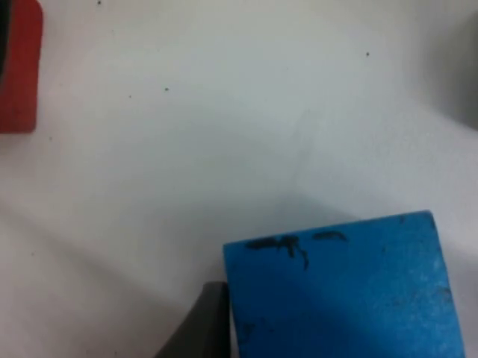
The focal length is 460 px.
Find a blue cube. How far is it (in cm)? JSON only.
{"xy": [340, 291], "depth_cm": 10.2}
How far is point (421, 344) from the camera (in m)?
0.100
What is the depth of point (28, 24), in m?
0.158
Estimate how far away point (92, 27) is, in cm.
16.7
